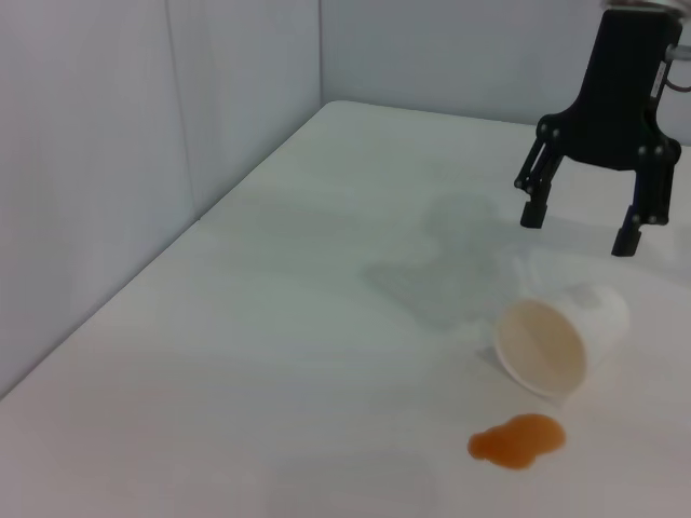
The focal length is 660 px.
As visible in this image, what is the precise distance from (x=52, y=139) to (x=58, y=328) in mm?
147

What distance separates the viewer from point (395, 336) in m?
0.531

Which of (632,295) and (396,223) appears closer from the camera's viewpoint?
(632,295)

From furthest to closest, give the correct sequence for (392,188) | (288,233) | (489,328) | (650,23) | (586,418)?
(392,188), (288,233), (489,328), (586,418), (650,23)

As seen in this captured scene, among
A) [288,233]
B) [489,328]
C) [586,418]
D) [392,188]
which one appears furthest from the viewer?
[392,188]

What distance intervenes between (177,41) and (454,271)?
0.324 meters

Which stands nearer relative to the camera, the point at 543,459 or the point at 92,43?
the point at 543,459

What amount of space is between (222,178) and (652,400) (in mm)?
470

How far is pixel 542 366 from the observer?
479mm

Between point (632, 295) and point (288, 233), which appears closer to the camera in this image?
point (632, 295)

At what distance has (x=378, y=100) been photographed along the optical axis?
953 mm

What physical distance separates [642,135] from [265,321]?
1.020 feet

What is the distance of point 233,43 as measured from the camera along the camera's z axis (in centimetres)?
68.7

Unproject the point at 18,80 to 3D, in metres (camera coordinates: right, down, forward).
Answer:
(-0.206, -0.118, 0.429)

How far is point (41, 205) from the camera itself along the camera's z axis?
18.56 inches

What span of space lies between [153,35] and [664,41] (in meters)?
0.388

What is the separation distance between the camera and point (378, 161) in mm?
811

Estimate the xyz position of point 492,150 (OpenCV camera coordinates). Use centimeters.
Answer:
(19.7, -14.2, 84.2)

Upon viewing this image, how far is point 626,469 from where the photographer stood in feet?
1.393

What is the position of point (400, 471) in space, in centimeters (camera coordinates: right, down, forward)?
(3.9, 13.3, 42.0)

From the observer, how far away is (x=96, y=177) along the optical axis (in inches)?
20.56

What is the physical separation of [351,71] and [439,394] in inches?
23.44

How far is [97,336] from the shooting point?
525 millimetres
